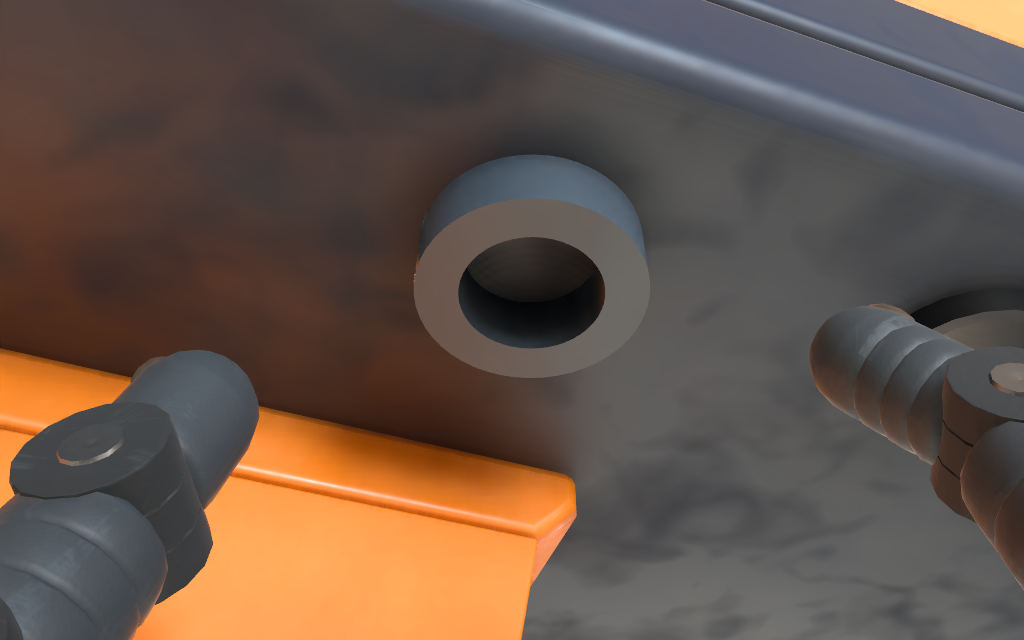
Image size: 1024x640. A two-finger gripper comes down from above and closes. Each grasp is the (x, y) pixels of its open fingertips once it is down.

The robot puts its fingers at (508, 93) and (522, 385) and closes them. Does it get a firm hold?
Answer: Yes

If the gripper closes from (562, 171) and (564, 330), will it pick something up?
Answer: No

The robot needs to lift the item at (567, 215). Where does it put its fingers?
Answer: [[369, 260], [693, 255]]

